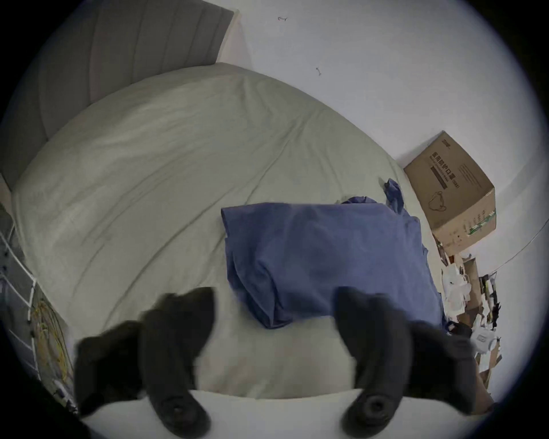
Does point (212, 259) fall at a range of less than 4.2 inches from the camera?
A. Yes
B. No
B
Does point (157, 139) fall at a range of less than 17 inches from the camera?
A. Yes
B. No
A
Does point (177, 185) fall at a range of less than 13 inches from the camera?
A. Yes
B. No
A
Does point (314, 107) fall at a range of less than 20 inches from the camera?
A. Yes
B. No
B
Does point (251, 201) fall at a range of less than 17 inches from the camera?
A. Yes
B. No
A
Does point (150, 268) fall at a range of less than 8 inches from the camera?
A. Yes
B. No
A
